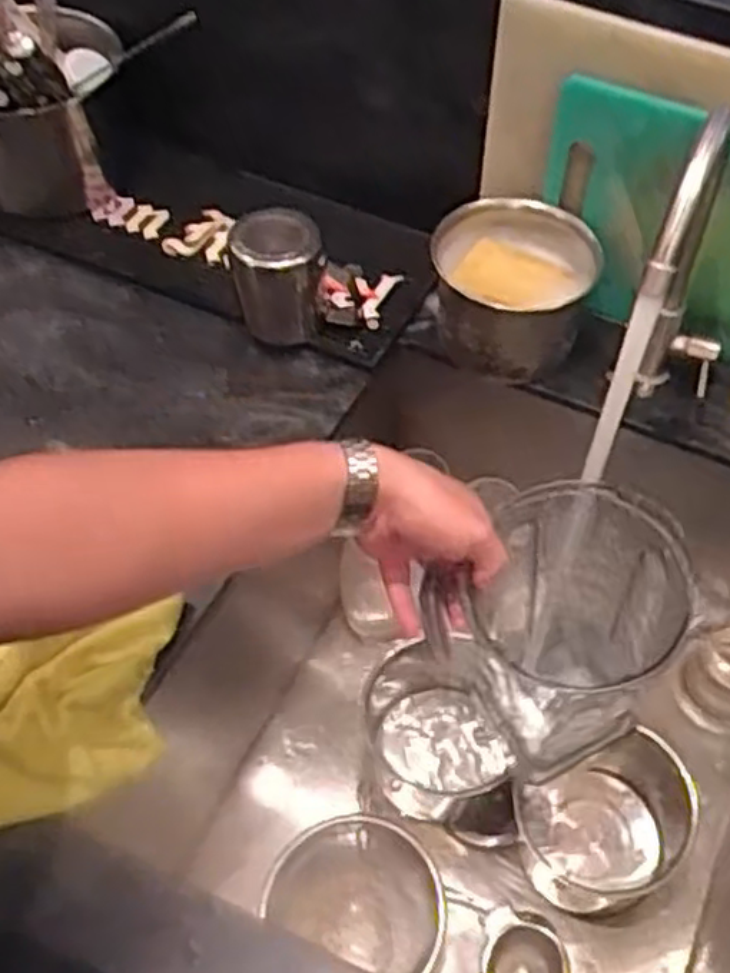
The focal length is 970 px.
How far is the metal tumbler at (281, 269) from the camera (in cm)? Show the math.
Edges: (275, 207), (275, 347)
True span ~ 11.9 cm
Apparent span = 347 - 207 = 140 px
Distance = focal length * true span / apparent span = 970 * 11.9 / 140 = 82.5 cm
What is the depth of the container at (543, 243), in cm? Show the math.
Edges: (515, 198), (515, 382)
True span ~ 15.9 cm
Apparent span = 382 - 198 = 184 px
Distance = focal length * true span / apparent span = 970 * 15.9 / 184 = 83.8 cm
